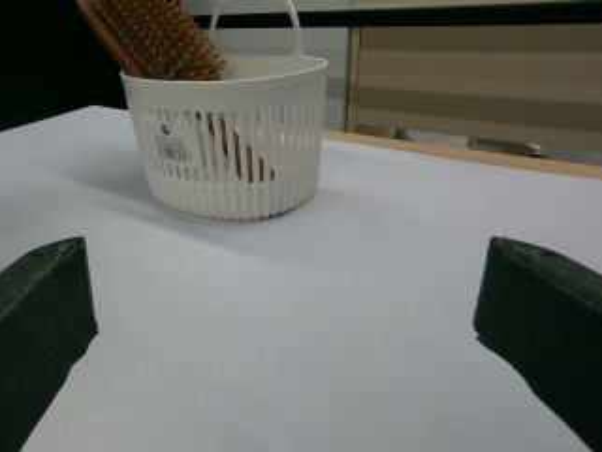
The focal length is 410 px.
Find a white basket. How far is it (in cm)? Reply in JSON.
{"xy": [224, 127], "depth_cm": 26.6}
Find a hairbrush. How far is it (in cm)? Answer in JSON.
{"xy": [158, 46], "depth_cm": 31.4}
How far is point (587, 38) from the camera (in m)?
1.040
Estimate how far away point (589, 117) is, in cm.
112.1
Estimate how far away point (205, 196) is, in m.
0.293
